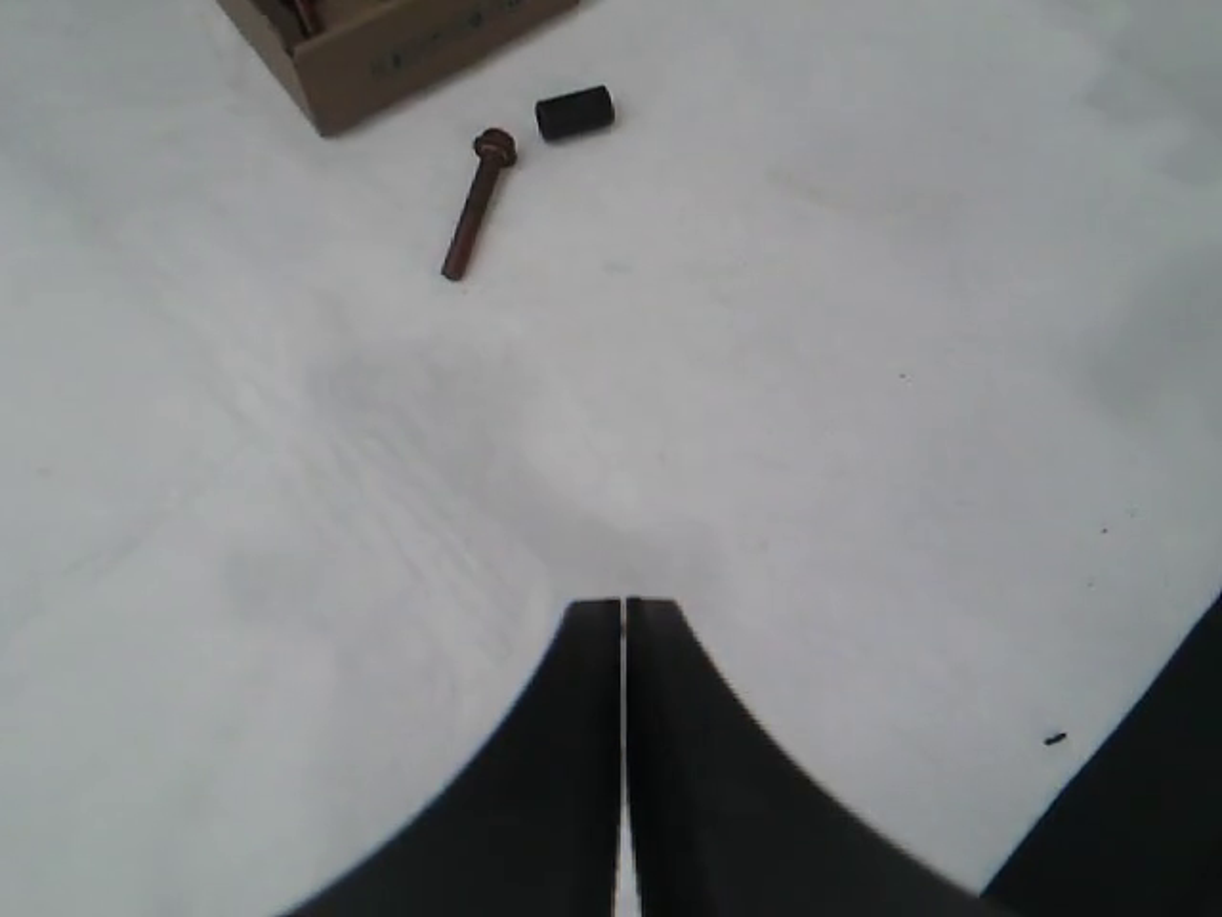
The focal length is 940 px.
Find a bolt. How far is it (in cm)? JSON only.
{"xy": [493, 144], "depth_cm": 41.5}
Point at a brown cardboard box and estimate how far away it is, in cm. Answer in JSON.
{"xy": [379, 48], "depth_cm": 40.5}
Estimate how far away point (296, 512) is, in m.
0.364
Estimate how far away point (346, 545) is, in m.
0.360
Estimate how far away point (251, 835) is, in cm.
32.1
